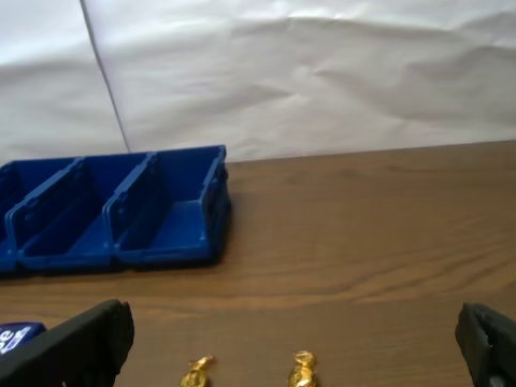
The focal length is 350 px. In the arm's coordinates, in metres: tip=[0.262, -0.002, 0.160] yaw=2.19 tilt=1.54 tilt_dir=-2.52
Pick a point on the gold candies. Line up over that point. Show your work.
Gold candies: at (300, 370)
Going straight down, the gripper lands: below the picture
Offset right in the picture ≈ -0.014 m
Offset up in the picture ≈ 0.094 m
Picture right, in the arm's axes = (cos(yaw), sin(yaw)) = (cos(2.19), sin(2.19)) = (-0.580, 0.814)
Picture up, in the arm's axes = (-sin(yaw), cos(yaw)) = (-0.814, -0.580)
Move = offset right * picture right + offset up * picture up = -0.014 * (-0.580, 0.814) + 0.094 * (-0.814, -0.580) = (-0.068, -0.066) m
Goal = tip + move = (0.262, -0.002) + (-0.068, -0.066) = (0.194, -0.068) m
Distance to move = sqrt((-0.068)^2 + (-0.066)^2) = 0.095 m
Already lined up (within 0.02 m)? 0.095 >= 0.02, so no
